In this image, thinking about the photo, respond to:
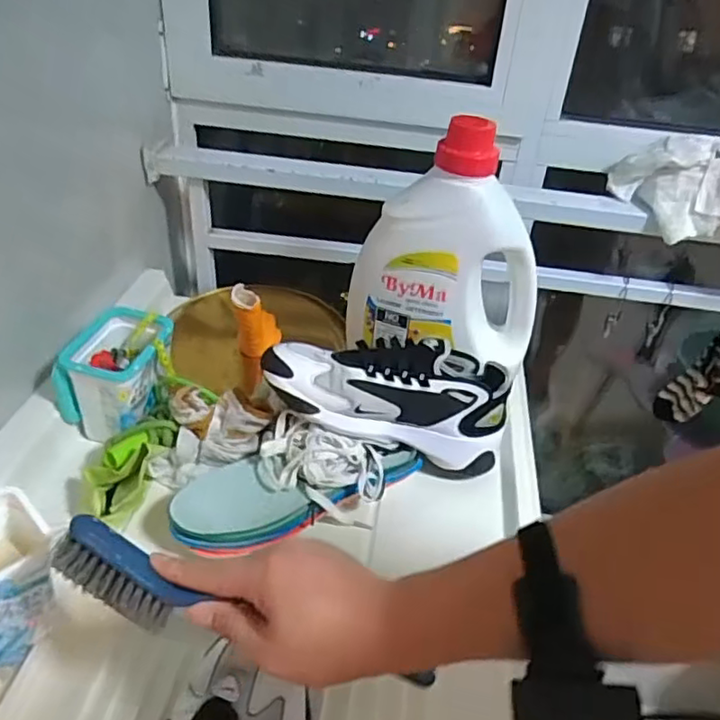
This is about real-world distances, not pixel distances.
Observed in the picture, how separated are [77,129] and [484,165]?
64.9cm

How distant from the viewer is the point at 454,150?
646 mm

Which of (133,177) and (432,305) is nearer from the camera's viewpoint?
(432,305)

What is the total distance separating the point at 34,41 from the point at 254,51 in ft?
1.014

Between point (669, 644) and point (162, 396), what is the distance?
0.595 metres

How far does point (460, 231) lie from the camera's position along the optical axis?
670 mm

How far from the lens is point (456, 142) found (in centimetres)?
64.4

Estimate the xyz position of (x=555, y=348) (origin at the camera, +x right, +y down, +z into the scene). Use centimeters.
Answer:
(62.9, -4.0, 197.6)

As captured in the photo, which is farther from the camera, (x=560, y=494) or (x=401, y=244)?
(x=560, y=494)

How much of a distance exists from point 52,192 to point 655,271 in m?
1.148

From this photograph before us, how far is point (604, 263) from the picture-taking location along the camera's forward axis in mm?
1252

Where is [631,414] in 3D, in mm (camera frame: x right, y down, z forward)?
(905, 181, 2059)

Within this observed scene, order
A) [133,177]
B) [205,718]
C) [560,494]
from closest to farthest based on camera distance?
[205,718] < [133,177] < [560,494]

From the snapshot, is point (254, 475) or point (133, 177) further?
point (133, 177)

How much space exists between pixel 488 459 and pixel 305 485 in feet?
0.728

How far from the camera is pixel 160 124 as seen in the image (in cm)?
99.3

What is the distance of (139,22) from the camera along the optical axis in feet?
2.897

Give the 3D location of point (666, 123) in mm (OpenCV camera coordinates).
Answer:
(488, -378, 959)

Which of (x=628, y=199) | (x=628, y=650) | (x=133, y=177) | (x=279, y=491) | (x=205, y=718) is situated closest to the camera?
(x=628, y=650)

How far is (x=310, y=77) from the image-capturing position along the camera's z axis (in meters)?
0.937

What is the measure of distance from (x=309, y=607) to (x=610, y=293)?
2.458ft

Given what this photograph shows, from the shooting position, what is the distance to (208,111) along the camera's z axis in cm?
98.2

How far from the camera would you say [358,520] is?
0.686m
